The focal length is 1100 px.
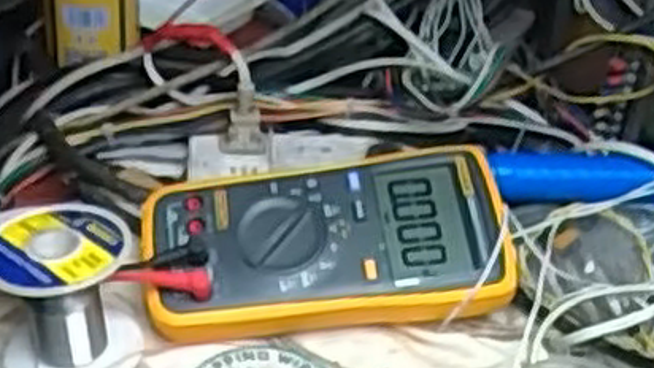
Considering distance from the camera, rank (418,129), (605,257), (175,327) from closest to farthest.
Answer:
(175,327)
(605,257)
(418,129)

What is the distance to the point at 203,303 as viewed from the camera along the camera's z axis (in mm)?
517

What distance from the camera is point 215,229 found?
53.8 cm

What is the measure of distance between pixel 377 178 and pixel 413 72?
5.49 inches

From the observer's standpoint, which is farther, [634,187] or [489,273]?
[634,187]

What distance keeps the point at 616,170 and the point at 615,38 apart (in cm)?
9.5

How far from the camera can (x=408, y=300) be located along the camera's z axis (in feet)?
1.710

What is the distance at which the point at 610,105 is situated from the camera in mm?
689

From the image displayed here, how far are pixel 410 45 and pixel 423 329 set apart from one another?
220mm

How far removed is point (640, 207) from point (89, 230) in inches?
11.83

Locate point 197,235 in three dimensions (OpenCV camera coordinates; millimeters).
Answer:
(-62, 25, 528)

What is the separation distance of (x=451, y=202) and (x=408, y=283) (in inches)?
2.05

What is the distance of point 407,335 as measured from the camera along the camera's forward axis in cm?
54.0

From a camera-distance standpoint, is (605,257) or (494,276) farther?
(605,257)

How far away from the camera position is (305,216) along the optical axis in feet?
1.767

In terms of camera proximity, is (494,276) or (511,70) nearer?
(494,276)

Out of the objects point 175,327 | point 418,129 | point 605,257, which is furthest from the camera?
point 418,129

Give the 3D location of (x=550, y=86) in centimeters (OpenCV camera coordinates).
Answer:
(13.6, -5.9, 67.0)

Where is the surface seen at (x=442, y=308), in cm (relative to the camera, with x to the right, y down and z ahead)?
(5.5, 6.0, 52.7)

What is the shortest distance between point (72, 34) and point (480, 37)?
0.278m

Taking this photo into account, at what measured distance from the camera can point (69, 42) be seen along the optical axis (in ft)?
2.422

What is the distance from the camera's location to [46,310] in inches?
19.08

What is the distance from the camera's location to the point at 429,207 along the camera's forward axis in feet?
1.802
